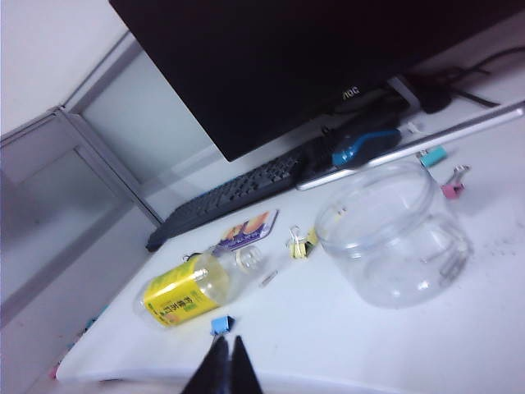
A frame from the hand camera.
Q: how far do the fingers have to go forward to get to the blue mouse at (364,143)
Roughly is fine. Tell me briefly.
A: 39 centimeters along the approach axis.
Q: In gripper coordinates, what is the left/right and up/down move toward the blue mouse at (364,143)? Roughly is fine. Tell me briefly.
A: It's 13 centimeters right and 11 centimeters down.
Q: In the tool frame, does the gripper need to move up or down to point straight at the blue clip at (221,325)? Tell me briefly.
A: The gripper should go down.
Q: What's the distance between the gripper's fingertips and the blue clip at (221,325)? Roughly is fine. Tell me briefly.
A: The fingertips are 32 centimeters from the blue clip at (221,325).
